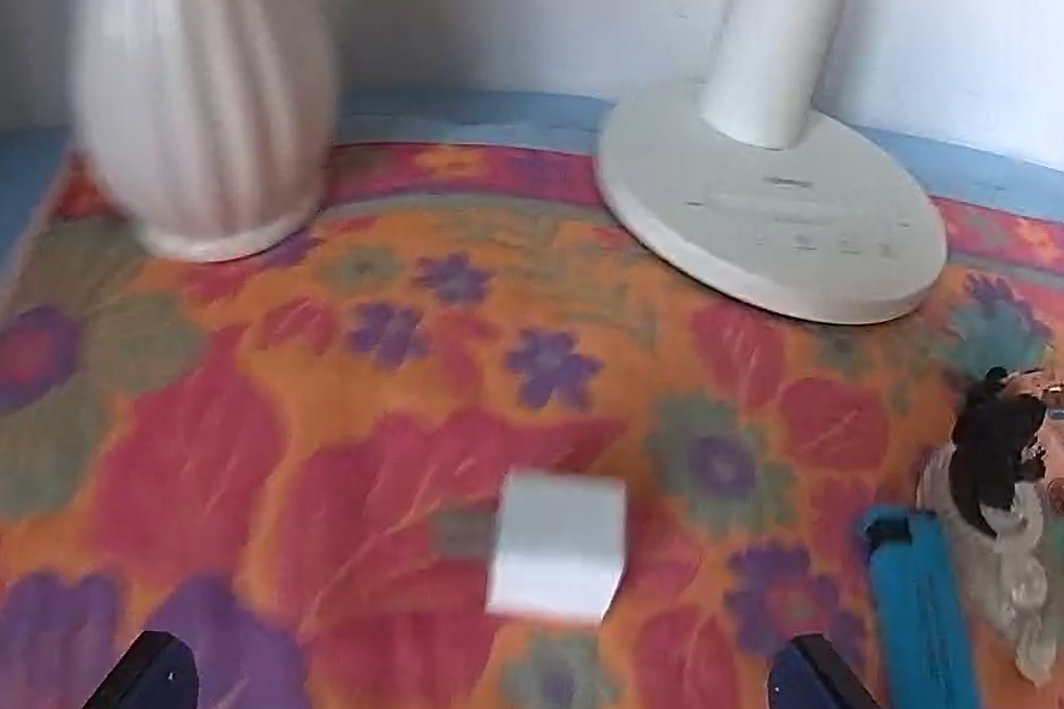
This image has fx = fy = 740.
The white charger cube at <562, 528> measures 28 mm across.
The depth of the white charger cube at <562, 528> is 160 mm.
